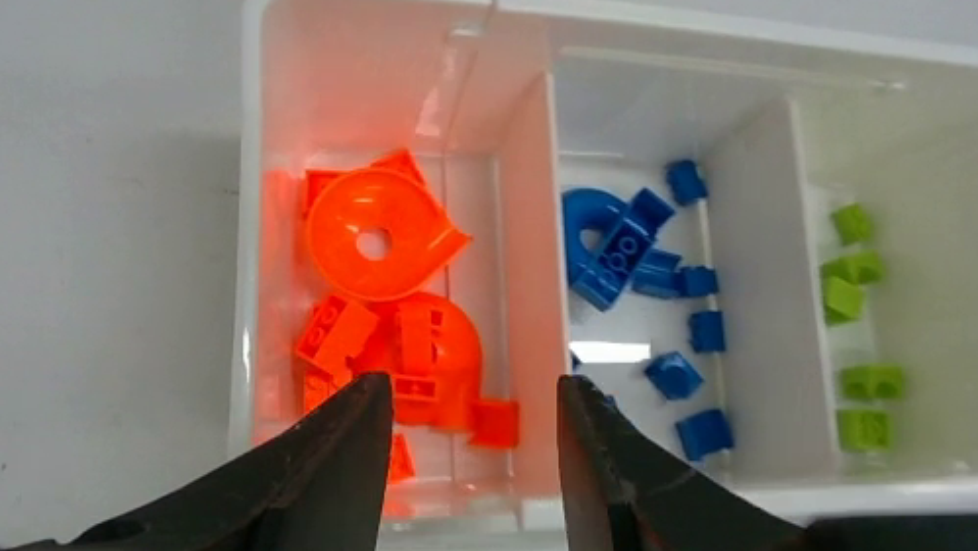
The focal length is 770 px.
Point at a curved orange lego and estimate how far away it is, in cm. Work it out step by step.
Location: (359, 202)
Endpoints: (330, 181), (422, 285)
Apparent span = sqrt((422 - 330)^2 + (285 - 181)^2) = 139 px
Physical span ≈ 4.7 cm
Depth = focal length * physical span / apparent span = 770 * 4.7 / 139 = 26.0 cm
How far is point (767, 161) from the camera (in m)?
0.269
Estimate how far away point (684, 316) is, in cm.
30.1
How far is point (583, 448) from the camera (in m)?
0.108
